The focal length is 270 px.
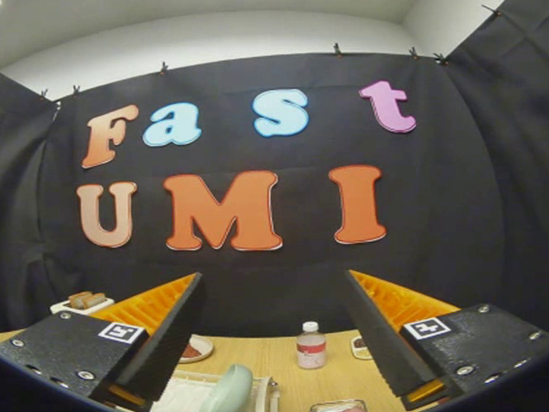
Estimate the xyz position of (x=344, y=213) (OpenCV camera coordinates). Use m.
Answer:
(0.184, 0.024, 0.695)

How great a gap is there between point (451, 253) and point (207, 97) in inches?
36.05

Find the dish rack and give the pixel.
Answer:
[257,400]

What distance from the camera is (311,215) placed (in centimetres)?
69.8

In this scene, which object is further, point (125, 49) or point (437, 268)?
point (125, 49)

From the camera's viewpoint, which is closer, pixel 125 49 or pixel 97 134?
pixel 97 134

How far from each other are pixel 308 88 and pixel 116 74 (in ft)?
2.88

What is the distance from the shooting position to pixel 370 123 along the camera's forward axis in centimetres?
71.1

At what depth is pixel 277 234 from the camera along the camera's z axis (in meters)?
0.70

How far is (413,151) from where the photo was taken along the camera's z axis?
27.52 inches

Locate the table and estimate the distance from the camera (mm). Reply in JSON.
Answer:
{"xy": [266, 358], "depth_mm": 574}

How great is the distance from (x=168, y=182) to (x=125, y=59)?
2.713ft

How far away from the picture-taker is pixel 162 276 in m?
0.71

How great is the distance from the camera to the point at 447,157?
0.68 metres

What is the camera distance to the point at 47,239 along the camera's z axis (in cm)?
74.1

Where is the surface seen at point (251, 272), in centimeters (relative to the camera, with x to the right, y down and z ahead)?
(-5.9, 20.2, 69.1)

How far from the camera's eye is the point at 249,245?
2.295 ft

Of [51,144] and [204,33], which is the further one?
[204,33]

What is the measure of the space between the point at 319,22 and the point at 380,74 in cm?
57.4
